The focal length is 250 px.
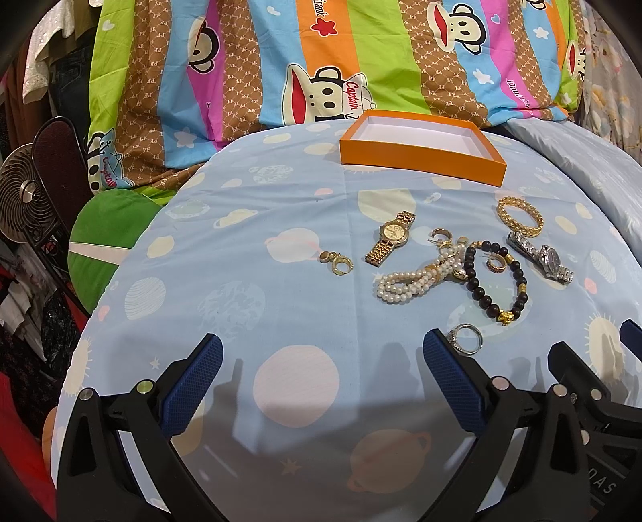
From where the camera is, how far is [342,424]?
104mm

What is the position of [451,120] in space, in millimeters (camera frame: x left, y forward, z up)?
(-233, 346, 252)

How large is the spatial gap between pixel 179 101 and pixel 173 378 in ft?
2.110

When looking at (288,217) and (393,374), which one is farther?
(288,217)

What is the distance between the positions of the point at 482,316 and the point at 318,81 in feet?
1.825

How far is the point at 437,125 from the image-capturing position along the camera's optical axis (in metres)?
0.363

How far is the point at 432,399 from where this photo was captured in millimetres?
105

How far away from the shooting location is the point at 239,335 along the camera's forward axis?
14.6 centimetres

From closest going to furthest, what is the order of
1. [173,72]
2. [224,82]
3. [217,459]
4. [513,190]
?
[217,459] < [513,190] < [173,72] < [224,82]

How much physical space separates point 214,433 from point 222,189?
27.1 centimetres

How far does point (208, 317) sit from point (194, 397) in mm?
87

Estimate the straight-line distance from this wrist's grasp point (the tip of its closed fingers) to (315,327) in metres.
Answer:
0.016

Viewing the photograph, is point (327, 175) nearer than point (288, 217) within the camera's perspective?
No

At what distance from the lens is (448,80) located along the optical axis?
0.432 metres

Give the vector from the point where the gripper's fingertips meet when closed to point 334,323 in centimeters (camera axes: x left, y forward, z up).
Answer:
(-0.9, 1.6, -0.3)

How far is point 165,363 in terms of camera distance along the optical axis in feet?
0.436

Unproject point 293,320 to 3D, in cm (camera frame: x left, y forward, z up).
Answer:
(1.7, 15.1, -3.7)

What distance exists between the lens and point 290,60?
1.400 feet

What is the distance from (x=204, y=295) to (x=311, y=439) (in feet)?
0.418

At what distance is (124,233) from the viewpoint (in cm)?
37.6

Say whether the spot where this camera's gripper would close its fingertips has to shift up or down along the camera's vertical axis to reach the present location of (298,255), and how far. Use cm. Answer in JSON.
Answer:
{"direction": "up", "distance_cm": 3.9}

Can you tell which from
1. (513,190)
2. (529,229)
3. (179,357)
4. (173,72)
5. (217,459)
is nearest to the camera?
(217,459)

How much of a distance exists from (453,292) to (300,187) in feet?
0.626

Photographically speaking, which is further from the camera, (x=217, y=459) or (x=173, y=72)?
(x=173, y=72)

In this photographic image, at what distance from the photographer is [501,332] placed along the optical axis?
121 millimetres

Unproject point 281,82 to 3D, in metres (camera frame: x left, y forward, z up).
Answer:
(0.092, 0.471, 0.424)

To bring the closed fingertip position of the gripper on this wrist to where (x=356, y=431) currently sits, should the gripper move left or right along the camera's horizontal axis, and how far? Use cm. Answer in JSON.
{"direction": "right", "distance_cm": 1.8}
